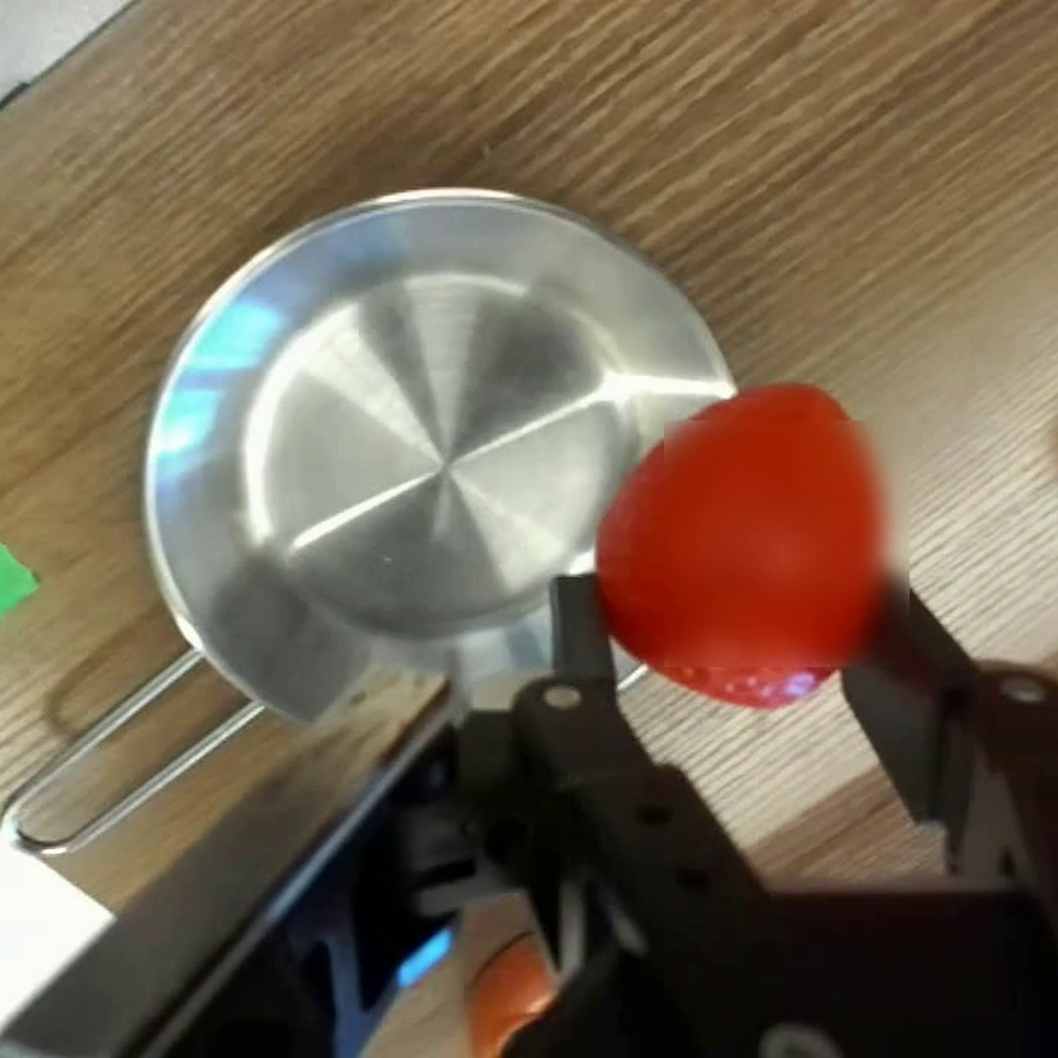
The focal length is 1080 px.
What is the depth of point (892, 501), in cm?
29.7
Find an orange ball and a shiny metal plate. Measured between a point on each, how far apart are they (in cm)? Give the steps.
Orange ball: pixel (745, 535), depth ≈ 15.3 cm
Shiny metal plate: pixel (437, 456), depth ≈ 26.4 cm
Gap in the image plane ≈ 5.9 cm
Depth gap = 26.4 - 15.3 = 11.1 cm
Straight-line distance = √(gap in the image plane² + depth gap²) = √(5.9² + 11.1²) = 12.6 cm
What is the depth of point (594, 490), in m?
0.276
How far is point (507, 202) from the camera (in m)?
0.217
